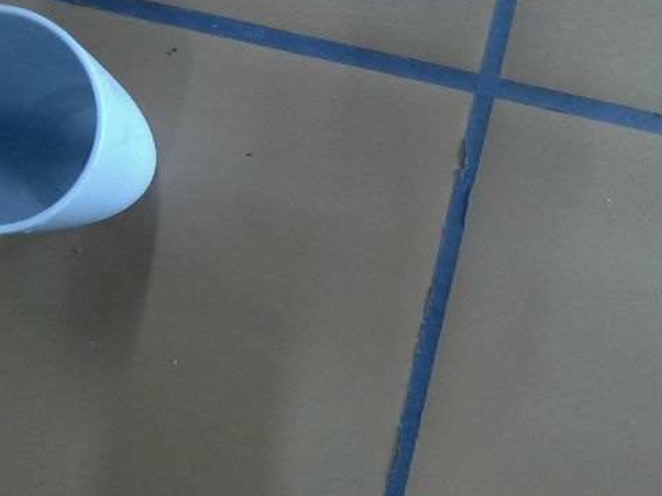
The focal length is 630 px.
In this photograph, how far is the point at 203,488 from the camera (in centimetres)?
32.7

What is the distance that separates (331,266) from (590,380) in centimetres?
14.3

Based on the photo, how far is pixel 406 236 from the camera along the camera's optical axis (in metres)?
0.320

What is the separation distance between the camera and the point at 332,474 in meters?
0.325

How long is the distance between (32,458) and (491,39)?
315 mm

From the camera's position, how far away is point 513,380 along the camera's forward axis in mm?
322

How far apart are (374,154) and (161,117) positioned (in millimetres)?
110

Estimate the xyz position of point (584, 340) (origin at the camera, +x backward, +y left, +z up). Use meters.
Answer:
(-0.320, -0.128, -0.047)

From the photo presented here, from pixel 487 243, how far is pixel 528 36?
0.107 m

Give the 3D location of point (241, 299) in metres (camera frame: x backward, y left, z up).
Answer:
(-0.323, 0.045, -0.026)

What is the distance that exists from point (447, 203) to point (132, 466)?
0.208 metres

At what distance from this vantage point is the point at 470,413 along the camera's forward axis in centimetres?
32.3

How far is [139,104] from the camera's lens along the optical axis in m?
0.320

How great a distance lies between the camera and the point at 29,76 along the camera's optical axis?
0.885ft

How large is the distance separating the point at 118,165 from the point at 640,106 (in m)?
0.252

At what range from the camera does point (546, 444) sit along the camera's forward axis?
32.2 cm

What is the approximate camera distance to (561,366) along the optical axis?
0.321 meters

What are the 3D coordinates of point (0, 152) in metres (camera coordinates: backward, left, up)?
(-0.283, 0.147, 0.042)
